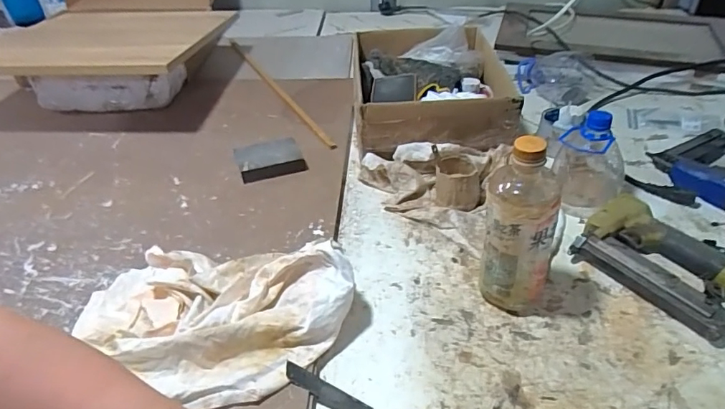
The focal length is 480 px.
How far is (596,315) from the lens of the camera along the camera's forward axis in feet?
1.730

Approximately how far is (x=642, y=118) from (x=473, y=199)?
0.446 m

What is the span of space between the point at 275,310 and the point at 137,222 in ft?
0.959

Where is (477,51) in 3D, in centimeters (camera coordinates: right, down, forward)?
(21.3, -28.4, 87.8)

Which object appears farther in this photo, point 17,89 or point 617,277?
point 17,89

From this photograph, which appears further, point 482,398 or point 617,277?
point 617,277

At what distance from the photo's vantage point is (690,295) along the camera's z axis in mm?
513

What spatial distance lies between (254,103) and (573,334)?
704 mm

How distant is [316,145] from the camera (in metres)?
0.812

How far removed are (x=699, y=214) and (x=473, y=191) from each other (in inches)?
12.77

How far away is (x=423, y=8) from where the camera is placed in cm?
135.1

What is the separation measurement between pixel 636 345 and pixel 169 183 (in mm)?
664

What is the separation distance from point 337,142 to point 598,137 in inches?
16.45

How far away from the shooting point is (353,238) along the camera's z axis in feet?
2.133

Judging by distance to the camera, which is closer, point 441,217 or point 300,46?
point 441,217

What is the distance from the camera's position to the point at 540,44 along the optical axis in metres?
1.016

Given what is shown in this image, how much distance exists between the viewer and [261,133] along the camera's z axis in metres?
0.838

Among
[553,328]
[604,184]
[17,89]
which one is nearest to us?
[553,328]

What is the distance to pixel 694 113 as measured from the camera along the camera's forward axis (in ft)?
2.808

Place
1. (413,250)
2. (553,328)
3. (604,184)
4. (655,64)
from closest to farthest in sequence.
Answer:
1. (553,328)
2. (413,250)
3. (604,184)
4. (655,64)

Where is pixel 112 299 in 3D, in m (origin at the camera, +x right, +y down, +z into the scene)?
(-0.281, 0.107, 0.544)

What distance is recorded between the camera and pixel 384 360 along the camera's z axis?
495 millimetres

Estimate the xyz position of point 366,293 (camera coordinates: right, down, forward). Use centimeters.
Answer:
(0.5, 10.6, 56.9)
